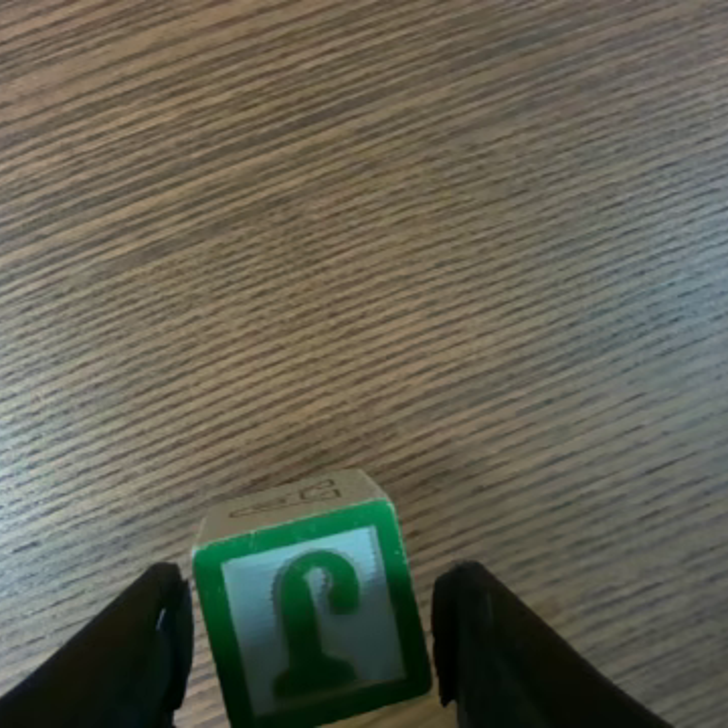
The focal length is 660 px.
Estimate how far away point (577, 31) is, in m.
0.129
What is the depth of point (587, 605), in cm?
12.8
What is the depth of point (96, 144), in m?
0.122
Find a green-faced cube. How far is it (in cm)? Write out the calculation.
Pixel: (296, 557)
Endpoints: (206, 628), (408, 577)
Span in pixels = sqrt((408 - 206)^2 + (628 - 577)^2) = 208 px
Real span: about 2.9 cm
Distance from the camera = focal length * real span / span in pixels = 660 * 2.9 / 208 = 9.2 cm
